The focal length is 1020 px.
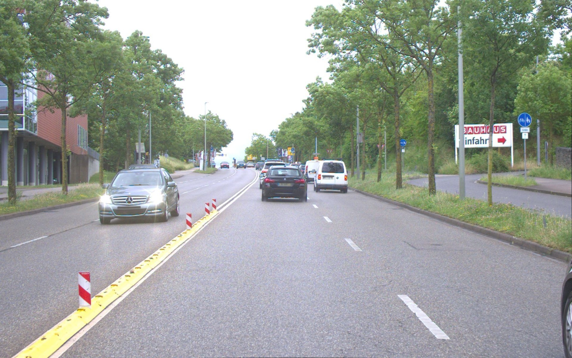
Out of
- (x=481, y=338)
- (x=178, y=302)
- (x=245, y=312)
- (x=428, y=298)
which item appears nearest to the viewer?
(x=481, y=338)

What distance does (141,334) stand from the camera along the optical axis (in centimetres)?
905

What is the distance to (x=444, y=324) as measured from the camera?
9.98 meters

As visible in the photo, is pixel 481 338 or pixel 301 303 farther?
pixel 301 303

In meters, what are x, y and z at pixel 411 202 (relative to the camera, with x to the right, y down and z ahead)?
(4.84, 1.03, 38.83)

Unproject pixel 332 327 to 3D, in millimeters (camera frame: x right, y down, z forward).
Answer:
(450, 1406, 9538)

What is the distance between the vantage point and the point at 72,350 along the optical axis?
826 cm

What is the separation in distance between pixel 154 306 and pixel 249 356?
111 inches

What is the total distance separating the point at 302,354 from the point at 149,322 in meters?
1.99

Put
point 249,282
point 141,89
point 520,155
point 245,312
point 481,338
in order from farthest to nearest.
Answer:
point 520,155, point 141,89, point 249,282, point 245,312, point 481,338

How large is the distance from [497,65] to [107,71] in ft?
77.4

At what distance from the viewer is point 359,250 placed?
59.7ft

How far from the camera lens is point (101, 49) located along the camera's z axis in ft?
125

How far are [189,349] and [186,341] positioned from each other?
37 cm

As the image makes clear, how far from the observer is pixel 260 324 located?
9806 millimetres

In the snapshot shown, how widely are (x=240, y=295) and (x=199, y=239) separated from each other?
876 cm

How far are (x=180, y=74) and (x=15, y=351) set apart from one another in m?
58.7

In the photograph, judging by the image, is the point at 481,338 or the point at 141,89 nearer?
the point at 481,338

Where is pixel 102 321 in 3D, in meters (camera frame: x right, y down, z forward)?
(-1.73, 1.39, 9.76)

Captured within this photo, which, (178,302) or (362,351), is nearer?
(362,351)

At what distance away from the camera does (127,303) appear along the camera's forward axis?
1025cm

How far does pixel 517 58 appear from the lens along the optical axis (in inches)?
1033

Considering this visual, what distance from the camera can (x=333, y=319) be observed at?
10.0 m
